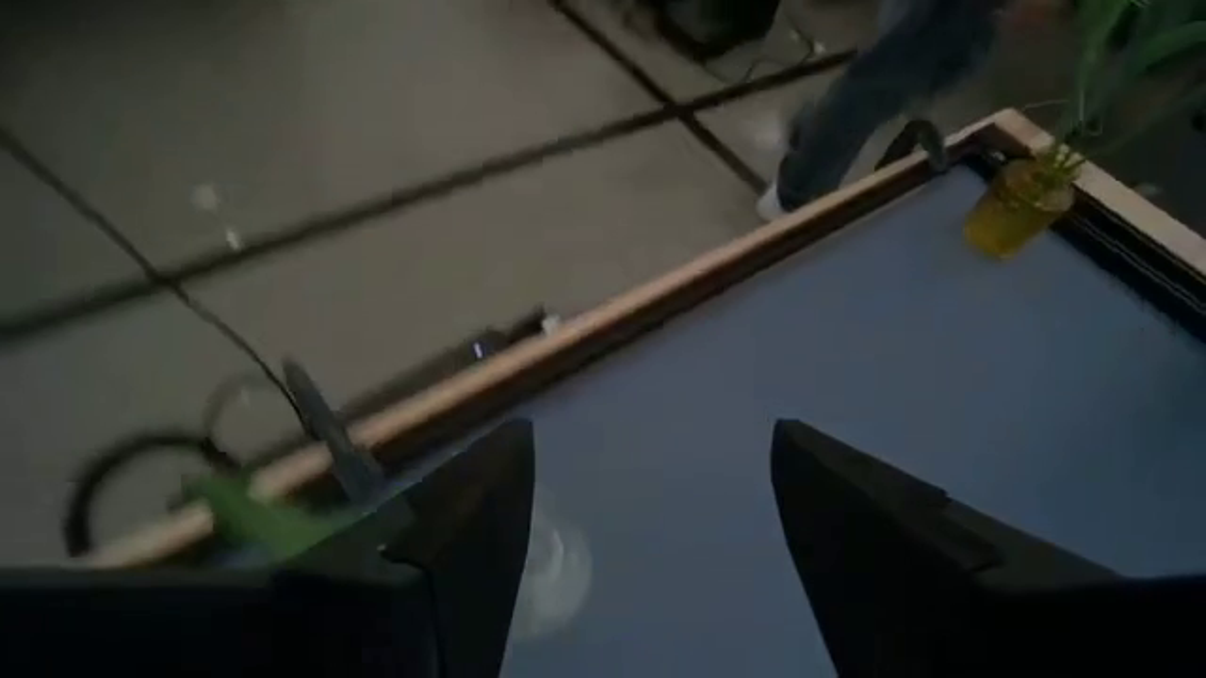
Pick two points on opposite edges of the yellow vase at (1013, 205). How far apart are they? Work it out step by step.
True size ≈ 6.6 cm
Endpoints: (992, 184), (1039, 231)
Apparent size = √((1039 - 992)² + (231 - 184)²) = 66 px
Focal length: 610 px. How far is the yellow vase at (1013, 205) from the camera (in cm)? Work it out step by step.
Distance from the camera = focal length × true size / apparent size = 610 × 6.6 / 66 = 61.0 cm
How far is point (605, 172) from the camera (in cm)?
190.8
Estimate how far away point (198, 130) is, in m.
1.691
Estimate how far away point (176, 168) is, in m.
1.603
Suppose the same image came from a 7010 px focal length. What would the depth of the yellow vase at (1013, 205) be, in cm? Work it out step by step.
Distance from the camera = focal length × true size / apparent size = 7010 × 6.6 / 66 = 701.0 cm
